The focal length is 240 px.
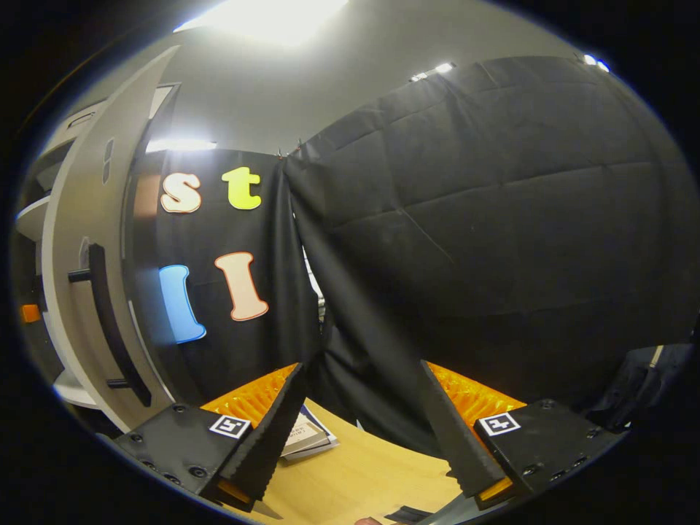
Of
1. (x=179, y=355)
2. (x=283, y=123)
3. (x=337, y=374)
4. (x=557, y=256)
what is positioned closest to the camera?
(x=557, y=256)

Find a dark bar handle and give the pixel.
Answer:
[111,328]

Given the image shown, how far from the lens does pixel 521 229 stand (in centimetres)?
46.2

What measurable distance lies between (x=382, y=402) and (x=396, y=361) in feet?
0.933

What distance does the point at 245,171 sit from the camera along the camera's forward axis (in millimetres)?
1008

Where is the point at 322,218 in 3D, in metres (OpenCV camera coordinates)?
(-0.115, -0.210, 0.945)

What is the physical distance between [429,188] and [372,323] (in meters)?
0.558

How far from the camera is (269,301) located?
0.933 m

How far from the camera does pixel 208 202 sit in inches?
32.61

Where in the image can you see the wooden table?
(359, 477)

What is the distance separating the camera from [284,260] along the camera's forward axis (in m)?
1.019

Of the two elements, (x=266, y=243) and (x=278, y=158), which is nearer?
(x=266, y=243)

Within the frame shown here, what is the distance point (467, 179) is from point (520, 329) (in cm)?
50.4

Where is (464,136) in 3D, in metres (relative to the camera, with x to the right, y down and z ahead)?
(0.332, -0.424, 0.521)

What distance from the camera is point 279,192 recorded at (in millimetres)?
1103

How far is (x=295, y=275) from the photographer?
3.345ft

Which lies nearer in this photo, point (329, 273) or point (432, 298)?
point (432, 298)

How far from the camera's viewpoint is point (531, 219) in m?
0.437

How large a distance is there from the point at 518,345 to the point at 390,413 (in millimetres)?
638
